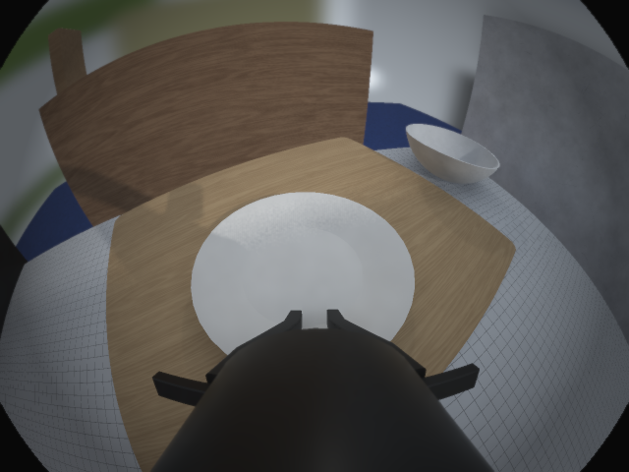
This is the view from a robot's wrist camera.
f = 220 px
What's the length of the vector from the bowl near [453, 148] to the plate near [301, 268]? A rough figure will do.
Approx. 37 cm
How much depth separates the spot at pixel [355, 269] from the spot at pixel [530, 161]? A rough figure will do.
Approx. 11 cm
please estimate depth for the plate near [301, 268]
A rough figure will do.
Approx. 18 cm
